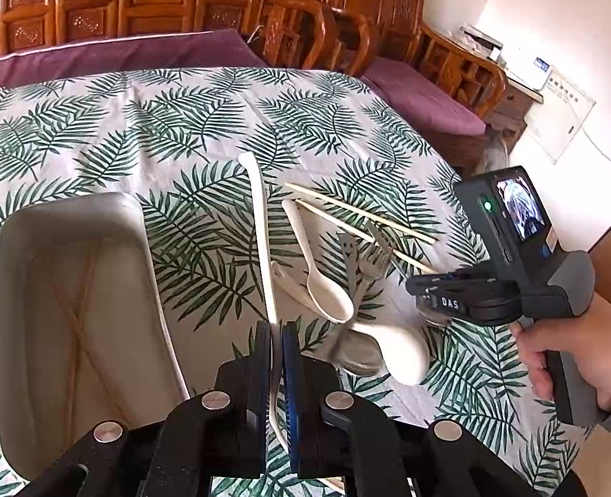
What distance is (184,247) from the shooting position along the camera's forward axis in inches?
11.84

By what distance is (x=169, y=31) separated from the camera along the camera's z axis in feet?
3.135

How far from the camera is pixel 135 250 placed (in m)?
0.277

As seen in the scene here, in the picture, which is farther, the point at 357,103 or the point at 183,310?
the point at 357,103

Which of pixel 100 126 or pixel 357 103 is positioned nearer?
pixel 100 126

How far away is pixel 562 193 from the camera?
139.4 centimetres

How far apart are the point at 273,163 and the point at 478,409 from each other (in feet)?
1.173

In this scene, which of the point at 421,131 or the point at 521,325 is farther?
the point at 421,131

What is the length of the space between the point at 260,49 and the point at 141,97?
0.660 meters

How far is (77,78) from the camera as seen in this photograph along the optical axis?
1.447ft

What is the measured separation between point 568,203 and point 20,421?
6.471ft

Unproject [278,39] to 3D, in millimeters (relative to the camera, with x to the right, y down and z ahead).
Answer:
(-65, -592, 859)

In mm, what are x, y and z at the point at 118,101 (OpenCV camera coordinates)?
(-271, -218, 424)

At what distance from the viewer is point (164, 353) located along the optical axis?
233 millimetres

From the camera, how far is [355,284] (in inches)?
13.02

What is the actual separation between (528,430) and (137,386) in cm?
37.2

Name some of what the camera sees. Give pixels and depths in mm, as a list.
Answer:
- metal fork (376, 257): 362 mm
- pale tray (74, 314): 225 mm
- cream spoon (319, 274): 320 mm
- leaf-print tablecloth (62, 132): 349 mm

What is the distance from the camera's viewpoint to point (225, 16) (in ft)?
3.287
